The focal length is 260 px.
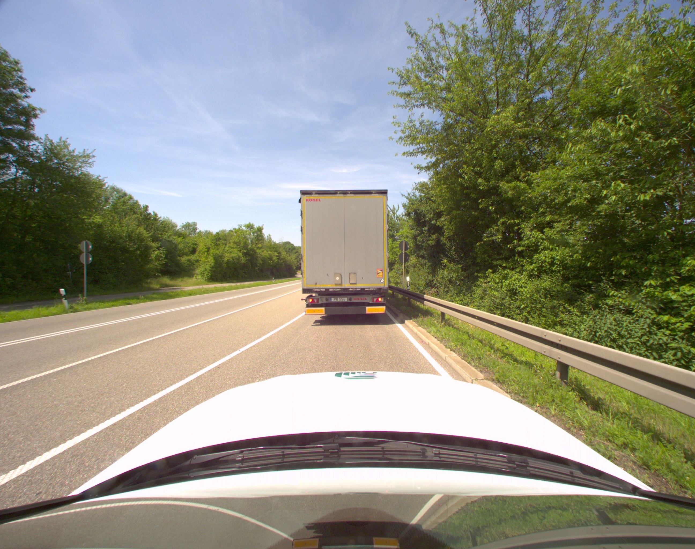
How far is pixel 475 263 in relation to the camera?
12.9 m

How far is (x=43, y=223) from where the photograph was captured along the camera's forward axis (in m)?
19.6

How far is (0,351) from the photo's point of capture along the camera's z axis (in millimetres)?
5451

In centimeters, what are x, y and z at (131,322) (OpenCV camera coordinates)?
(-737, 162, 868)

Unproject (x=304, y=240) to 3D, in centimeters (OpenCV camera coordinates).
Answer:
(-141, -95, 764)

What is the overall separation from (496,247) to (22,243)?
98.6ft

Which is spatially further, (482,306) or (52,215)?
(52,215)

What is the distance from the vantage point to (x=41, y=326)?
7.98 metres

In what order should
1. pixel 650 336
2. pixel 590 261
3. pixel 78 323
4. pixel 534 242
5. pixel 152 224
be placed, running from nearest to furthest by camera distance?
1. pixel 650 336
2. pixel 590 261
3. pixel 534 242
4. pixel 78 323
5. pixel 152 224

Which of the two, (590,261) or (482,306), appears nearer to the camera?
(590,261)

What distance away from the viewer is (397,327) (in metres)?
7.47

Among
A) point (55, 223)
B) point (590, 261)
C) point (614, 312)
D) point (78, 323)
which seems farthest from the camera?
point (55, 223)

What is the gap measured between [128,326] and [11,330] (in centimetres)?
304

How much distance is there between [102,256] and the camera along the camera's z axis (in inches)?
900

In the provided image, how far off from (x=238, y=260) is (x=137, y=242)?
2510cm

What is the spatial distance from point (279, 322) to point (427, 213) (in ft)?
32.7

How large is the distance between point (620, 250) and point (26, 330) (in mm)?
14887

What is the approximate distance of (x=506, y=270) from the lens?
375 inches

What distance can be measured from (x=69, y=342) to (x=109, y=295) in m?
19.5

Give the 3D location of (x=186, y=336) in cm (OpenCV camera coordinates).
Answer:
(-418, 158, 657)

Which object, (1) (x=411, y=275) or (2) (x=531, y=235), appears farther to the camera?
(1) (x=411, y=275)

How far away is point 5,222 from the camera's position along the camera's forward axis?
1547cm

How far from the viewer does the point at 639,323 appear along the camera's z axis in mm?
4376
